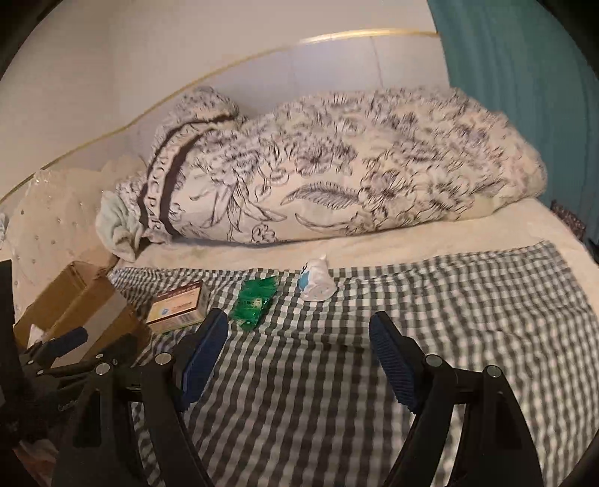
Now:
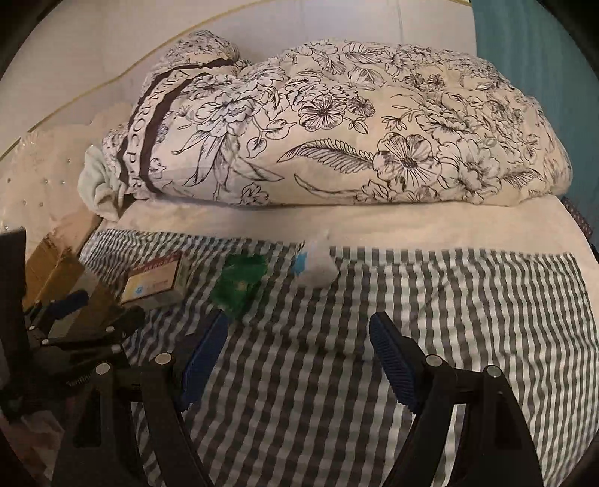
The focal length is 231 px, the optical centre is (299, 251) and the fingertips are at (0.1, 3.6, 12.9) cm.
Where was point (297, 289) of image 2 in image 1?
[304, 303]
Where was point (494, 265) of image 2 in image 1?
[470, 263]
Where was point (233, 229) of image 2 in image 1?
[246, 263]
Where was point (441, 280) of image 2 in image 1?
[424, 282]
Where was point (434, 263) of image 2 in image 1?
[416, 270]
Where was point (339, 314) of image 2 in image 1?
[339, 318]
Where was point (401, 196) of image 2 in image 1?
[385, 223]
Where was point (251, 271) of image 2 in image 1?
[264, 290]
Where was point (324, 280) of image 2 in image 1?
[325, 295]
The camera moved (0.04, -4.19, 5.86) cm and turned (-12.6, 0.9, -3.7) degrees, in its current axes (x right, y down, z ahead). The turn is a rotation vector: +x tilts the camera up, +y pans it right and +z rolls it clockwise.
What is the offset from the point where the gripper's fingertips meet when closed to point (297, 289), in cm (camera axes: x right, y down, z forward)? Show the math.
In image 1: (304, 303)
Lens distortion: small
Without the rotation = (304, 303) rotated by (12.6, -0.9, 3.7) degrees = (299, 251)
Shift in y = 251 − 289 = -38 px
Pixels from centre = 251 − 251 = 0 px
Depth = (focal length × move down − pixels from centre × move ahead) / shift = (231 × (-4.19) − 0 × 5.86) / (-38) = (-967.89 − 0) / (-38) = -967.89 / (-38) = 25.5 cm
Right of the camera = (x − centre x) × depth / focal length = (297 − 299) × 25.5 / 231 = -0.2 cm
Down from the camera = (y − centre y) × depth / focal length = (289 − 251) × 25.5 / 231 = 4.2 cm
Offset = (right, down, depth) − fingertips = (-0.2, 4.2, 25.5) − (0.1, 3.6, 12.9) = (-0.3, 0.6, 12.6) cm
Would closing now pinch that exact spot? no
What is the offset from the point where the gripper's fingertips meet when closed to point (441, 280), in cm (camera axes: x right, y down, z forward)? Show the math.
In image 1: (424, 282)
Lens distortion: noticeable, but triangulation still works here
Without the rotation = (424, 282) rotated by (12.6, -0.9, 3.7) degrees = (418, 239)
Shift in y = 239 − 280 = -41 px
Pixels from centre = 239 − 251 = -12 px
Depth = (focal length × move down − pixels from centre × move ahead) / shift = (231 × (-4.19) − (-12) × 5.86) / (-41) = (-967.89 − (-70.32)) / (-41) = -897.57 / (-41) = 21.9 cm
Right of the camera ≈ 15.8 cm
Down from the camera ≈ 3.2 cm
Offset = (right, down, depth) − fingertips = (15.8, 3.2, 21.9) − (0.1, 3.6, 12.9) = (15.7, -0.4, 9.0) cm
Would closing now pinch that exact spot? no
